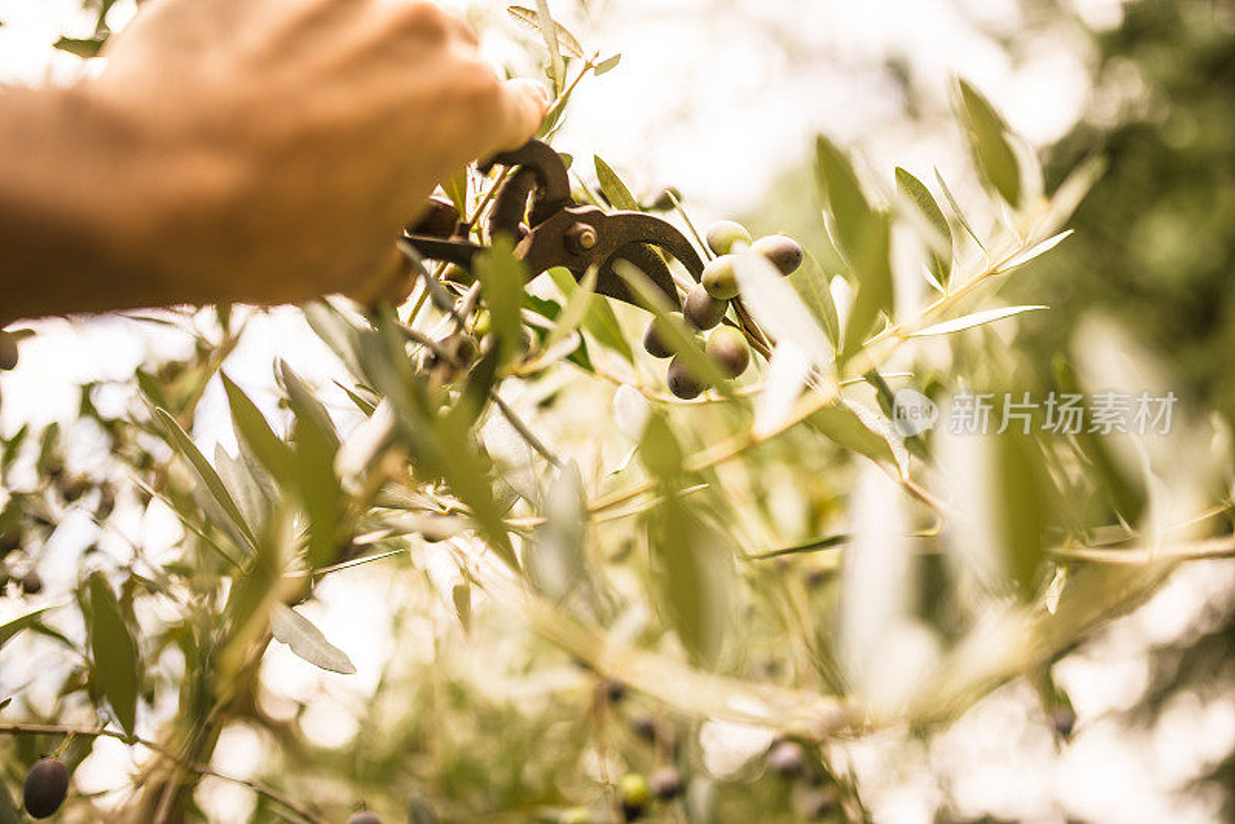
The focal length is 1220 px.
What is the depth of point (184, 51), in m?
0.356
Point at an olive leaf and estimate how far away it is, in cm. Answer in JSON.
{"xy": [856, 241], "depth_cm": 42.7}
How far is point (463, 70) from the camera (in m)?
0.394
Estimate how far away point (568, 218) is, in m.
0.473
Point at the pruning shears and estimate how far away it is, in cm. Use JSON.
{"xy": [561, 230], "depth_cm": 47.3}
